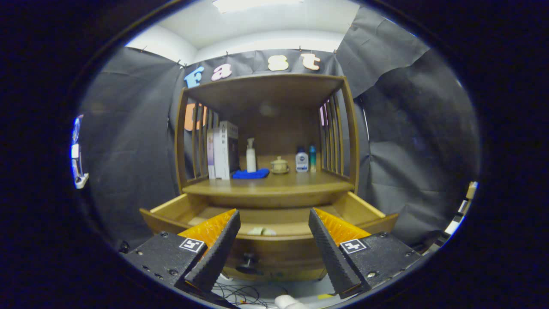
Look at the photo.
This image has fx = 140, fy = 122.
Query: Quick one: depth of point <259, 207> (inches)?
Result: ~17.8 in
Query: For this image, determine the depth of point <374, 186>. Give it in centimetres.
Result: ~75.2 cm
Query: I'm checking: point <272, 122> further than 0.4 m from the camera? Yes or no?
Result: yes
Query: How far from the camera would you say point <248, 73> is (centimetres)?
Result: ~81.4 cm
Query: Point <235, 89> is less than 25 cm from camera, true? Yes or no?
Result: no
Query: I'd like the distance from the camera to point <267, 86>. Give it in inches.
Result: ~16.8 in
